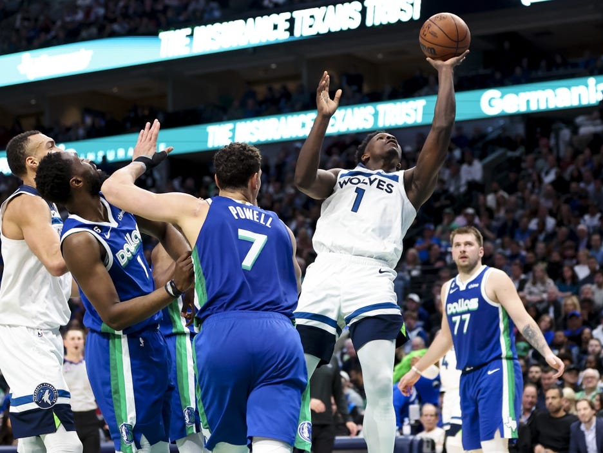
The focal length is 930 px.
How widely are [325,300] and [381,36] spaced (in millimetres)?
18237

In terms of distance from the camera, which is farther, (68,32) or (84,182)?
(68,32)

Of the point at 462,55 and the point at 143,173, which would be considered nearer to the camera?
the point at 143,173

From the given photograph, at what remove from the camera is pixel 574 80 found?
19.0 meters

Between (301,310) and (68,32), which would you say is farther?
(68,32)

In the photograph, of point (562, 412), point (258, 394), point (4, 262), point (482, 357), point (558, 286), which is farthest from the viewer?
point (558, 286)

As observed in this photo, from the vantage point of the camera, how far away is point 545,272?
14.2 metres

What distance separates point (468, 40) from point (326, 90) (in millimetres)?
1065

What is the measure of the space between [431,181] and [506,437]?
2156 mm

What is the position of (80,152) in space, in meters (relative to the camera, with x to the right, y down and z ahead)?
(-5.99, -2.00, 25.04)

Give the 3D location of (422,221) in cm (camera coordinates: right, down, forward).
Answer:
(244, -10, 1865)

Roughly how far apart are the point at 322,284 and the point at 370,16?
15.6 m

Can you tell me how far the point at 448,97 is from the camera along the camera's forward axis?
5.31 meters

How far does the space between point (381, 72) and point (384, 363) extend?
888 inches

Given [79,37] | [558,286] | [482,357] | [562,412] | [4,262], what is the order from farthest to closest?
[79,37] > [558,286] > [562,412] > [482,357] > [4,262]

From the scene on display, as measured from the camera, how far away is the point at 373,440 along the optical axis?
5176 millimetres

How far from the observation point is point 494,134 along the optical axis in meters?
21.3

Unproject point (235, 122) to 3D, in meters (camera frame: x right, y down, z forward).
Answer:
(-1.61, -2.54, 22.64)

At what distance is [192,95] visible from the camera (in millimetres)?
28141

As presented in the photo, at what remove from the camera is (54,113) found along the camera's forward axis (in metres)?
30.2

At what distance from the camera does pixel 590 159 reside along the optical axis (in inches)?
697

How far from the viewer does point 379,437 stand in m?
5.14

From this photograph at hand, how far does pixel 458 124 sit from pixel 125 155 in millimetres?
8647
